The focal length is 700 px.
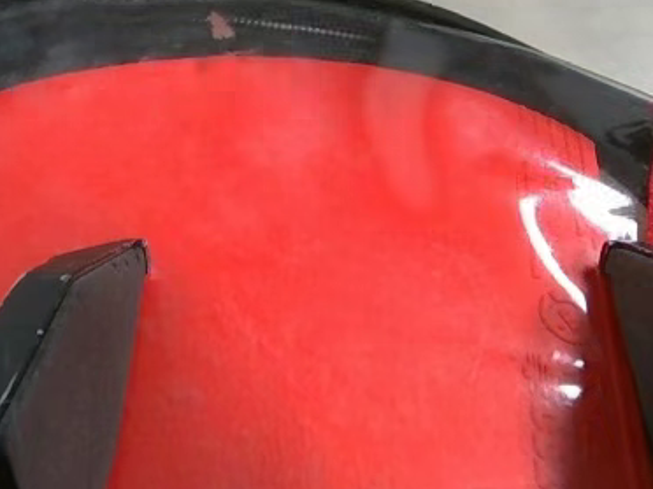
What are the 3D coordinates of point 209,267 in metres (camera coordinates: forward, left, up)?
(0.112, 0.019, -0.004)

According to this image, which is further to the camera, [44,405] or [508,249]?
[508,249]

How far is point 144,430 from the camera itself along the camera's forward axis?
9.7 cm

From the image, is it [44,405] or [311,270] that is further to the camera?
[311,270]

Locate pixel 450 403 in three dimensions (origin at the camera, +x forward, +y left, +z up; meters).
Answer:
(0.099, -0.017, -0.022)

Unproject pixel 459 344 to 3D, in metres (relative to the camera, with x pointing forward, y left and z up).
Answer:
(0.104, -0.020, -0.015)

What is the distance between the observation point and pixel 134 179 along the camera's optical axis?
0.12 metres

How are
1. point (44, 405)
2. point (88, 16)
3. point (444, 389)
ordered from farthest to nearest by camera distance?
point (88, 16) > point (444, 389) > point (44, 405)

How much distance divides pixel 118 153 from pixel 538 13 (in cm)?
11.6

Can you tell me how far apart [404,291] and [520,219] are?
0.02m

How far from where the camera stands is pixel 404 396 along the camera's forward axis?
0.328 ft

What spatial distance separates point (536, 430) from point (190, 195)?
6.7 cm

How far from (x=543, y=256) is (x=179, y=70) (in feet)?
0.26

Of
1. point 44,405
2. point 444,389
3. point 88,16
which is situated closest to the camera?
point 44,405

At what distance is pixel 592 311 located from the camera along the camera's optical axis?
0.10 metres

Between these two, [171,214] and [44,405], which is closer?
[44,405]

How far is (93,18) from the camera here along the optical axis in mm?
141

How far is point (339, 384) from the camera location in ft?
0.33

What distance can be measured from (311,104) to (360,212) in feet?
0.09

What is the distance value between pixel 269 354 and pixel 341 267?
0.02 metres

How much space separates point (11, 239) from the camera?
0.374 ft

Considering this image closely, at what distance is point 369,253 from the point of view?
11.3cm

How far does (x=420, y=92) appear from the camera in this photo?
13.1 cm
